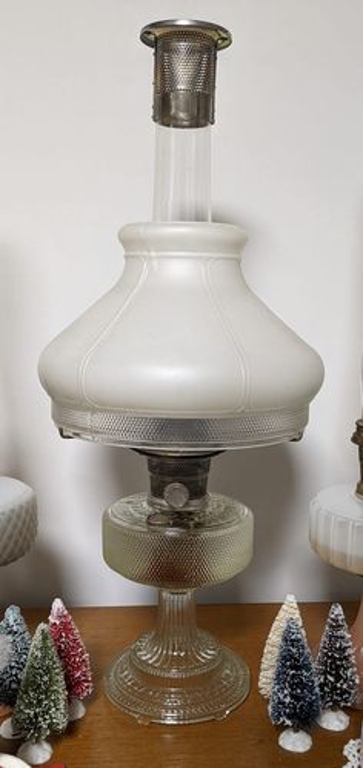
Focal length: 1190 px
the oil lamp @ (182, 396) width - 25.9 centimeters
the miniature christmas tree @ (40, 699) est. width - 4.7 centimeters
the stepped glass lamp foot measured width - 14.9 centimeters
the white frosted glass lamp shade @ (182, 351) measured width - 25.4 centimeters
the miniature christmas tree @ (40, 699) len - 13.4 centimeters
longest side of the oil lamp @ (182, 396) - 67.1 centimeters
